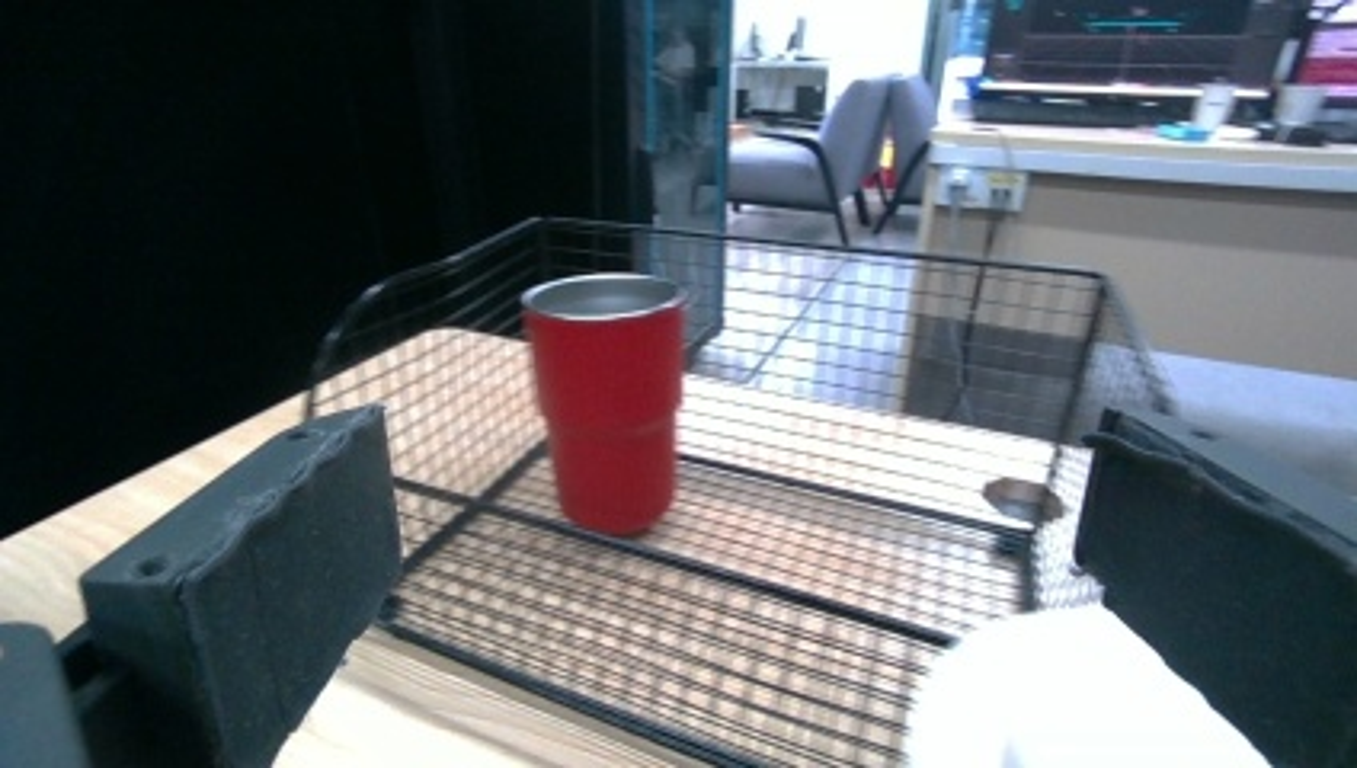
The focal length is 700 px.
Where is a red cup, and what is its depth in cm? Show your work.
Pixel: (628, 459)
Opposite edges: (603, 276), (603, 532)
Apparent span = 532 - 276 = 256 px
Physical span ≈ 14.7 cm
Distance from the camera = focal length * physical span / apparent span = 700 * 14.7 / 256 = 40.2 cm
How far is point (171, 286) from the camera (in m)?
1.082
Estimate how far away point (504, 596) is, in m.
0.366
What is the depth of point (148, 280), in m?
1.054
